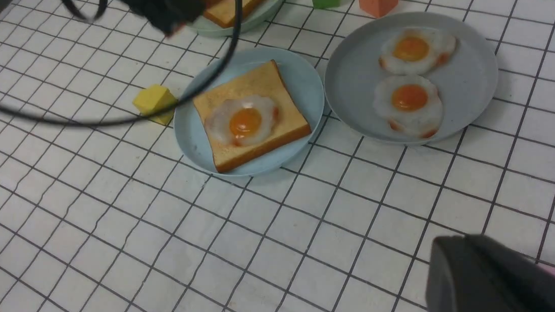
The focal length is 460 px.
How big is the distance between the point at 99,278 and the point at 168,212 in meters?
0.100

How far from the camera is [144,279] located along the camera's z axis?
0.486m

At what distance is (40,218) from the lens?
56.4 cm

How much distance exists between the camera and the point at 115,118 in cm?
62.2

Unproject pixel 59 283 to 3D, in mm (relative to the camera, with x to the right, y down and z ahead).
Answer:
(-241, 142, 511)

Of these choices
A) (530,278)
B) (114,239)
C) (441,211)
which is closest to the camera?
(530,278)

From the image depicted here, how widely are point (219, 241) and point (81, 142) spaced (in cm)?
26.0

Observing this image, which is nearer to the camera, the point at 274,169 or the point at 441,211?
the point at 441,211

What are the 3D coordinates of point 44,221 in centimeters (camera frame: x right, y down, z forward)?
(-28.3, 8.0, 56.0)

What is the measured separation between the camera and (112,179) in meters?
0.568

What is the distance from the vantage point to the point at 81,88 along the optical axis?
0.671 m

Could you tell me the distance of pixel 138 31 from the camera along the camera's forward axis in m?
0.705

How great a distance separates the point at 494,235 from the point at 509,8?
0.953ft

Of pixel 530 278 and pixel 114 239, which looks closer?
pixel 530 278

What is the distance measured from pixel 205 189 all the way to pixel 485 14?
0.393 m

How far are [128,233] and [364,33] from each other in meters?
0.368

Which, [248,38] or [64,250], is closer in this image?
[64,250]

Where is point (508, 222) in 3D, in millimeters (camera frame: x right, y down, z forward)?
(213, 62, 423)

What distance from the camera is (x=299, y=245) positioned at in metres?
0.463

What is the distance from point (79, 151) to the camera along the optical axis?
1.991 ft

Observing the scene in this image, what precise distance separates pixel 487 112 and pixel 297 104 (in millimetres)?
209

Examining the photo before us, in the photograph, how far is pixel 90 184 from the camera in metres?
0.573

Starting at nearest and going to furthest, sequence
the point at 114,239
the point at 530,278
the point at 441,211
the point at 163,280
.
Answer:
the point at 530,278 < the point at 441,211 < the point at 163,280 < the point at 114,239
